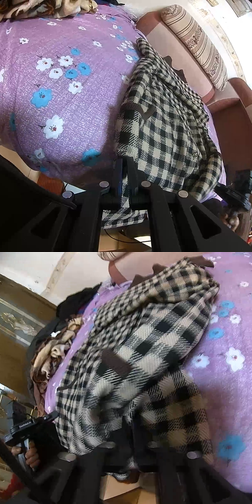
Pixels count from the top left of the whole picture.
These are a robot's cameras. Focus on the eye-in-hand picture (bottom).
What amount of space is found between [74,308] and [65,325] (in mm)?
234

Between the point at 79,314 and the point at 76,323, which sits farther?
the point at 79,314

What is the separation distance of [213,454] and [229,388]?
0.209 feet

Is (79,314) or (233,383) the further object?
(79,314)

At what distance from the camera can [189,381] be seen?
0.118 meters

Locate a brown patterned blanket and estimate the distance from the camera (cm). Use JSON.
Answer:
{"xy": [51, 355], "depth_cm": 55.1}

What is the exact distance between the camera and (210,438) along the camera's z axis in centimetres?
8.8

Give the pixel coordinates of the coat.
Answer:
[150,351]

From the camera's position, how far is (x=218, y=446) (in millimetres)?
79

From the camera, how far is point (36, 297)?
0.936 metres

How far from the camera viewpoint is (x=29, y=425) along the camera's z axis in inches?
8.58

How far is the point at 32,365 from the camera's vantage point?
1.723 feet

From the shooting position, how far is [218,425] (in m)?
0.087

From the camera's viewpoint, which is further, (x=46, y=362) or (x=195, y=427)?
(x=46, y=362)

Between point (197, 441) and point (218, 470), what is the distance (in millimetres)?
38

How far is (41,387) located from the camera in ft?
1.863

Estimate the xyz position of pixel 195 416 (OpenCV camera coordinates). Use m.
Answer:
(0.068, 0.036, 0.106)

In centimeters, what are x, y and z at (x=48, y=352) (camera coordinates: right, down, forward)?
(-36.6, -12.8, 51.8)

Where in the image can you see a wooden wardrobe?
(2, 327)

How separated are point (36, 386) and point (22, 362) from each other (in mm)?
692
